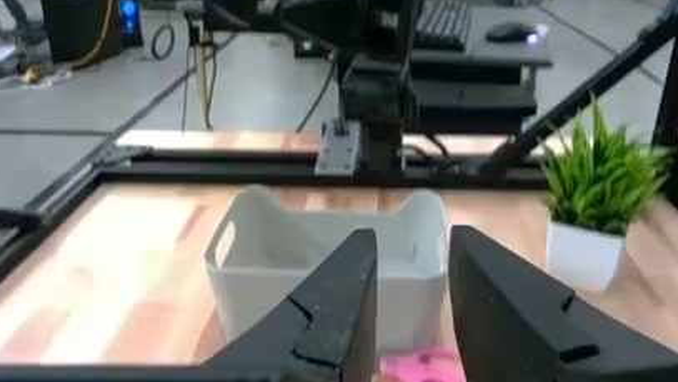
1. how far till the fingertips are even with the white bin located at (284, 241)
Around 38.5 cm forward.
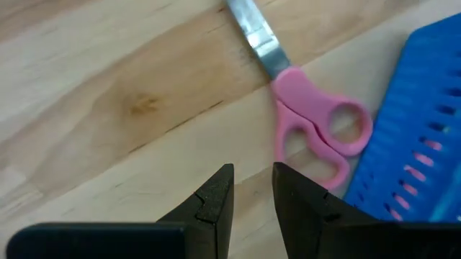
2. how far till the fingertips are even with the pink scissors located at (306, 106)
Around 2.4 cm forward.
